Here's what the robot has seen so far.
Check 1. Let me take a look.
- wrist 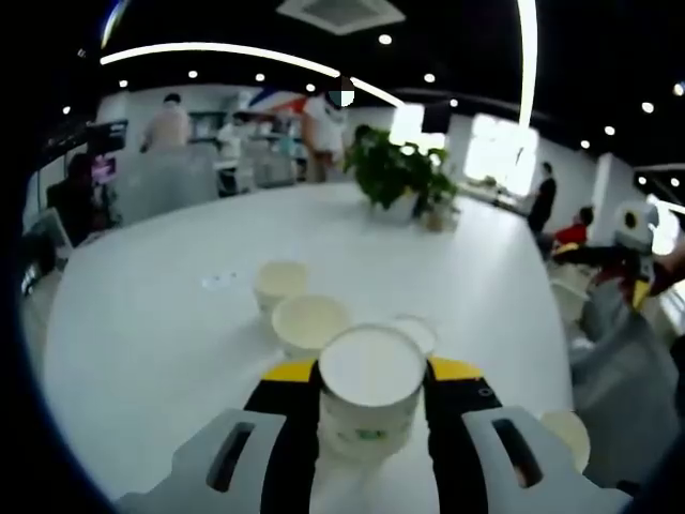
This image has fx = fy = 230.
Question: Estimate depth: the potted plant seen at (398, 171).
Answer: 62.5 cm

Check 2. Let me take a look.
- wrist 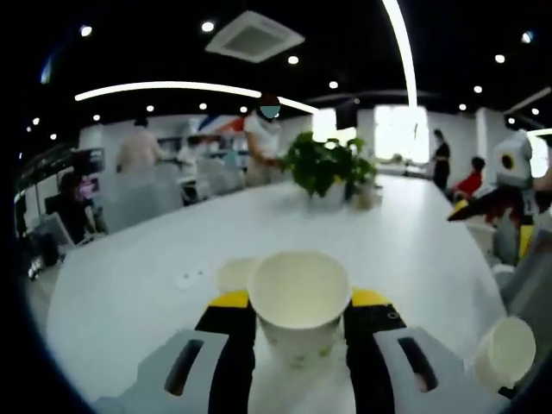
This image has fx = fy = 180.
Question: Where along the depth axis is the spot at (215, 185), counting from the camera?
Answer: 240.4 cm

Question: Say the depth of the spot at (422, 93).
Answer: 300.9 cm

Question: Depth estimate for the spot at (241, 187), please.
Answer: 265.0 cm

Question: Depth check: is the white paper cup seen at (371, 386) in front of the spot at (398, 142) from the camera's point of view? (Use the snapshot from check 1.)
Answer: yep

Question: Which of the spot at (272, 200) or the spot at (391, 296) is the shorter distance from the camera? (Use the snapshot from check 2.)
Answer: the spot at (391, 296)

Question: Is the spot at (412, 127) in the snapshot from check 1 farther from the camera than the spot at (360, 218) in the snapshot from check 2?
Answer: yep

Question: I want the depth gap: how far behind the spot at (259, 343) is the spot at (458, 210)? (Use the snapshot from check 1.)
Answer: 50.3 cm

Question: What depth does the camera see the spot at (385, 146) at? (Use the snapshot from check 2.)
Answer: 454.4 cm

